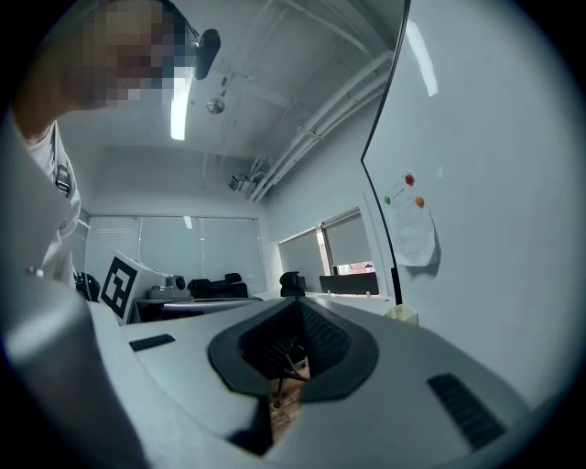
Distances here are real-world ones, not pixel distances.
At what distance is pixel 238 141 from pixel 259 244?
6.899 ft

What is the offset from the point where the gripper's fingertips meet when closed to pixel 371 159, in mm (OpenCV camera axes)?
(349, -378, 446)

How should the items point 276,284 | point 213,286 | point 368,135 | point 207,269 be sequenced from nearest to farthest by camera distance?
point 368,135 → point 213,286 → point 207,269 → point 276,284

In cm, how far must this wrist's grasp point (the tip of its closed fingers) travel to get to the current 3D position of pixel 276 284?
297.1

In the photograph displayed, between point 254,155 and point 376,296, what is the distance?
3162mm

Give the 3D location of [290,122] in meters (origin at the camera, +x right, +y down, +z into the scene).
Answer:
(-0.106, -1.835, 1.997)

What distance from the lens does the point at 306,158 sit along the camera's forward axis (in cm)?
215.2

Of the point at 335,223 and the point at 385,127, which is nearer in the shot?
the point at 385,127

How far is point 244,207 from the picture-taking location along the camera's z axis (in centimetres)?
288.7

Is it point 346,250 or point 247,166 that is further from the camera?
point 247,166

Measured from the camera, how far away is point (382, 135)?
0.41m

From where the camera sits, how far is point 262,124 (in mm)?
2003

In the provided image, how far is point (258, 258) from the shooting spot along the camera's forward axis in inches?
109.29

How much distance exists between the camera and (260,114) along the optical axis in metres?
1.83

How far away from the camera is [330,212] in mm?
1858

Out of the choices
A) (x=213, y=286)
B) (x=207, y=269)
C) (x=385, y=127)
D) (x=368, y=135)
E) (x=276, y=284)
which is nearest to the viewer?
(x=385, y=127)

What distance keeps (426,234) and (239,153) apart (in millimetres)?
3143

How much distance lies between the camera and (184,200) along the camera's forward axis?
220.4 centimetres

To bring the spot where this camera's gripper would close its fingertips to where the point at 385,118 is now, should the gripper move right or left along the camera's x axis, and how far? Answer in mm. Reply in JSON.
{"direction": "right", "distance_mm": 315}

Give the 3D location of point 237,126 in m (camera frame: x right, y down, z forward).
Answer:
(-1.026, -1.791, 1.955)

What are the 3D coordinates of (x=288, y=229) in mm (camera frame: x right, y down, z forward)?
(-152, -17, 2608)

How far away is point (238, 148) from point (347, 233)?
256.6 centimetres

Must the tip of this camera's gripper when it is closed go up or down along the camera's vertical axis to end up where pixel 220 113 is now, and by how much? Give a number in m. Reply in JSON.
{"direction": "up", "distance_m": 1.280}

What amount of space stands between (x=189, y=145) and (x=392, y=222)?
330.9 cm

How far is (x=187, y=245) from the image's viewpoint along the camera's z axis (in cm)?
207.8

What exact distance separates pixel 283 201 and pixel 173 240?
2179 millimetres

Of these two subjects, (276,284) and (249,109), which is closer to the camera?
(249,109)
